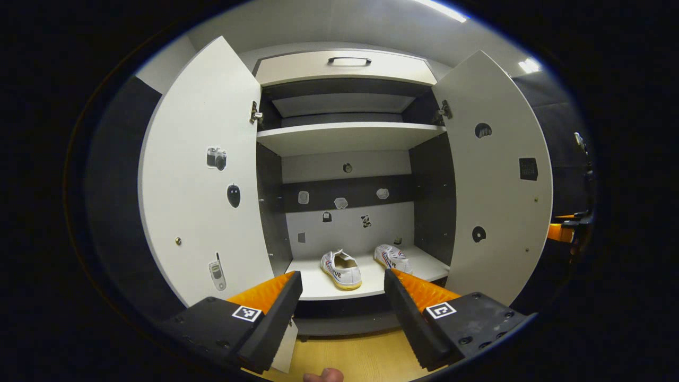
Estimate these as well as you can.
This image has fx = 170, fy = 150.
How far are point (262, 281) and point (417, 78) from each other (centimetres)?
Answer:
Straight line: 70.4 cm.
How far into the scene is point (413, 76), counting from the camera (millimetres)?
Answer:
I'd say 346 mm.
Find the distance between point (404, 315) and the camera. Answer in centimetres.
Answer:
Approximately 7.5 cm.
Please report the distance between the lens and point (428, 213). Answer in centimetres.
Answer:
Point (428, 213) sits about 51.6 cm away.
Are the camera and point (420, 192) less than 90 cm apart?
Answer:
Yep.
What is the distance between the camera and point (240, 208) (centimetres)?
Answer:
It's about 25.3 cm away.
